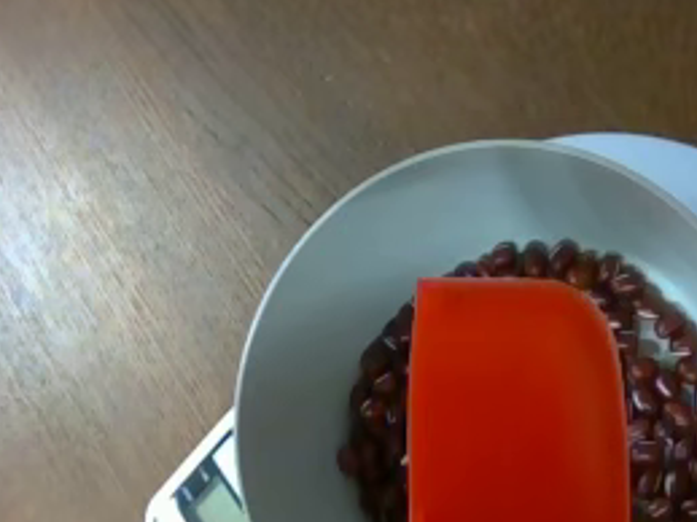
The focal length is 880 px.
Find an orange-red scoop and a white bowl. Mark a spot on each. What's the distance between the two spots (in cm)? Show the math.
Orange-red scoop: at (520, 472), depth ≈ 11.0 cm
White bowl: at (477, 195), depth ≈ 20.3 cm
Gap in the image plane ≈ 5.4 cm
Depth gap = 20.3 − 11.0 = 9.3 cm
Total distance = √(gap in the image plane² + depth gap²) = √(5.4² + 9.3²) = 10.8 cm
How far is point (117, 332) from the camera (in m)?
0.332
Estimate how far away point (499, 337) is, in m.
0.117
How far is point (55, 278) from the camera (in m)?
0.347
